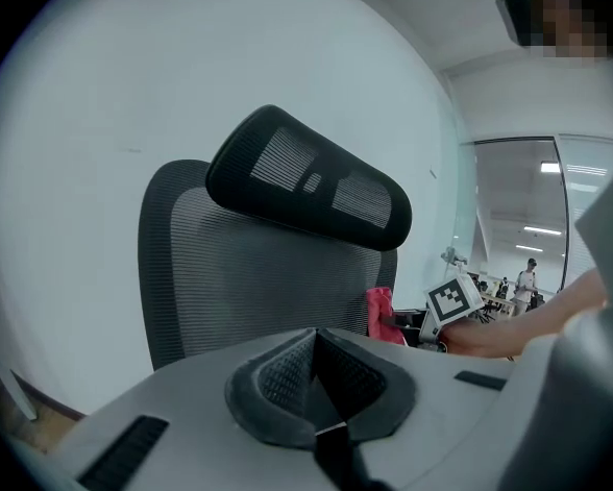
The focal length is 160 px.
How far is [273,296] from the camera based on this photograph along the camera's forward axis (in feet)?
0.78

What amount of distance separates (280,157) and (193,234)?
15.6 cm

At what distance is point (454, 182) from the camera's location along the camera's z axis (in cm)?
81.8

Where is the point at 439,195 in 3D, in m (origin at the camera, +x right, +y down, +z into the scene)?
(0.749, -0.294, 0.705)

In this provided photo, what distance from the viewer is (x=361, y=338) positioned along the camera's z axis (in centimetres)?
8.8

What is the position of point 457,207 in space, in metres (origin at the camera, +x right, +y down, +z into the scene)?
(1.096, -0.288, 0.858)

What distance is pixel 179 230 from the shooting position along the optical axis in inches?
7.25

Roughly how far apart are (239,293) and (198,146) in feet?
0.96

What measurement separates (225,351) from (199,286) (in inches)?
6.26

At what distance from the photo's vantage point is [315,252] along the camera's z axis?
0.918 ft

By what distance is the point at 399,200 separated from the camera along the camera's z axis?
28.5 centimetres

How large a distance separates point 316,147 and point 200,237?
8.69 inches

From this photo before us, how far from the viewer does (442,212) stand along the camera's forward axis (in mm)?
741

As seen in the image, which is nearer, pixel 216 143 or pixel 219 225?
pixel 219 225

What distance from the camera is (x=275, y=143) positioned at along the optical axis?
0.18 meters

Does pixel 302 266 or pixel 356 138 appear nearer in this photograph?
pixel 302 266

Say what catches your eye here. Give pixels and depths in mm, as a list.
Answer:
- red cloth (375, 321): 300 mm

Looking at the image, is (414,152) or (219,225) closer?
(219,225)
